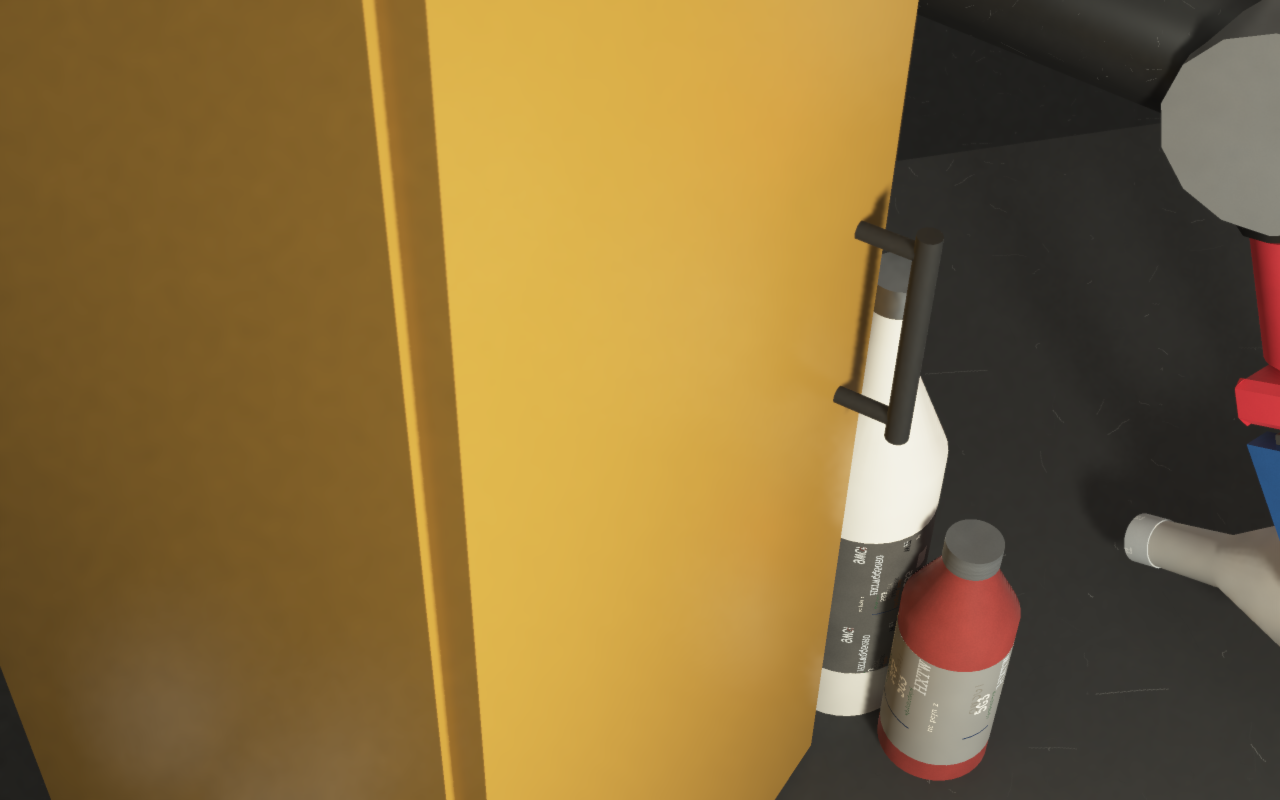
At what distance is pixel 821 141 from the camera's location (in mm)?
639

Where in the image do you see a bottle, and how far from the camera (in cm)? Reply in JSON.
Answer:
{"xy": [949, 656], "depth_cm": 92.0}

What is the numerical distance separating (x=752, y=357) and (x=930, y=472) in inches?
10.45

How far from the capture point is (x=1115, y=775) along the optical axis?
39.42 inches

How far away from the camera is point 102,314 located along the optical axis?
0.538 m

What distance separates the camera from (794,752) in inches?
38.59

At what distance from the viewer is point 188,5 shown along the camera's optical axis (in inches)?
16.78

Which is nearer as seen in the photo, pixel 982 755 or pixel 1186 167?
pixel 1186 167

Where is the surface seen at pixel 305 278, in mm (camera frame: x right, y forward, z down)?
(-88, 469, -32)

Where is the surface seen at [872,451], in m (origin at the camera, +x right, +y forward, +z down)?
(0.116, 0.889, 0.026)

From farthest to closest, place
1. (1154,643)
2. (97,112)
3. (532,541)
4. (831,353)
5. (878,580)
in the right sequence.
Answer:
(1154,643) → (878,580) → (831,353) → (532,541) → (97,112)

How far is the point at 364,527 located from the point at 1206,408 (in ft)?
2.715

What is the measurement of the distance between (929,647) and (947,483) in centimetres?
25.2

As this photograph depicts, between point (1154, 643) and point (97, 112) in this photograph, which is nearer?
point (97, 112)

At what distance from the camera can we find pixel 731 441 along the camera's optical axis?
682mm

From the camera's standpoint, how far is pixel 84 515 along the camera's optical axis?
631 millimetres

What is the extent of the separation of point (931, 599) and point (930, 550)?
202 millimetres

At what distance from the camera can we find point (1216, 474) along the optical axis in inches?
46.03
